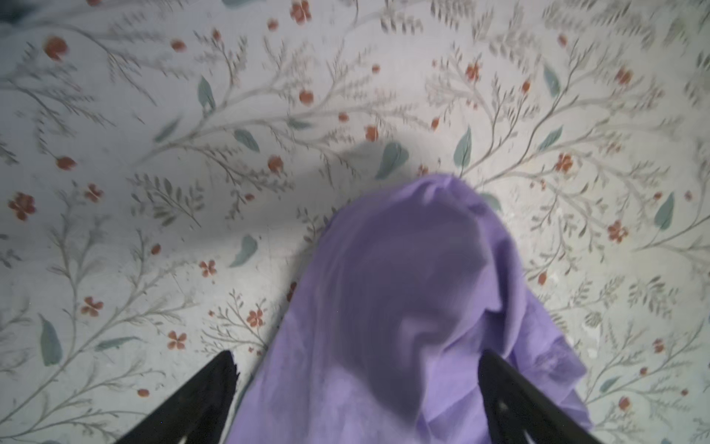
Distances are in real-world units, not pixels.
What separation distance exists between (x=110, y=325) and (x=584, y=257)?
0.378 meters

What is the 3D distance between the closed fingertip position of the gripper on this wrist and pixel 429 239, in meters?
0.062

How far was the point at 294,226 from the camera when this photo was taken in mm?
191

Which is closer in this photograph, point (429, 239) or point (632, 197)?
point (429, 239)

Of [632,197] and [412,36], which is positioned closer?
[412,36]

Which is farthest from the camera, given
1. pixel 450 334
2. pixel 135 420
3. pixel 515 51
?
pixel 515 51

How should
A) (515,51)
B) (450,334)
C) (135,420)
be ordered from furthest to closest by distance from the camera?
(515,51) → (135,420) → (450,334)

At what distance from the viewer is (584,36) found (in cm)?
21.1

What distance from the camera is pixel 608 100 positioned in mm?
215

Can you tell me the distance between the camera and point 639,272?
0.719ft

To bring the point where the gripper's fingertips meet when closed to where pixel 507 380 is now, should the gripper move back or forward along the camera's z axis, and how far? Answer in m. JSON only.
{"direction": "back", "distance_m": 0.018}

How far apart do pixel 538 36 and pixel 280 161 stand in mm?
235

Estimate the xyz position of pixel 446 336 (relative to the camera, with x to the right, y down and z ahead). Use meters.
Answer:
(0.035, 0.041, 0.095)

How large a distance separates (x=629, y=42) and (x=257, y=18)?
31.3 cm

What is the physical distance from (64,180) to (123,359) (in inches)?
4.96

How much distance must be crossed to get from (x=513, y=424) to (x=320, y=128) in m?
0.186

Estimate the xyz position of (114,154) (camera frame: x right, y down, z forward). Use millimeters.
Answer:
(-172, -45, 178)

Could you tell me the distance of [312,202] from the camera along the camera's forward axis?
19.2cm

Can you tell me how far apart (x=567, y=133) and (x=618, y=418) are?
23.9cm

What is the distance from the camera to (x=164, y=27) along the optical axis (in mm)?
179

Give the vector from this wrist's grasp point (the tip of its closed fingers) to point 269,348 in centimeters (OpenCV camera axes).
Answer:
(-6.5, 4.0, 9.6)

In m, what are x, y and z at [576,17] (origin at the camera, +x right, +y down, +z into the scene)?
(0.187, -0.162, 0.211)

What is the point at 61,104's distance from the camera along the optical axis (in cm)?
17.4

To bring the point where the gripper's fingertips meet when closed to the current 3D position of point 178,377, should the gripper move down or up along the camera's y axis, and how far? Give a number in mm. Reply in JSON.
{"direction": "down", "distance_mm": 57}

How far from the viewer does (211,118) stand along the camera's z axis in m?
0.184

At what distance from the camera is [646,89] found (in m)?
0.218

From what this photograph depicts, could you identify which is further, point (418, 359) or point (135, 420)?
point (135, 420)
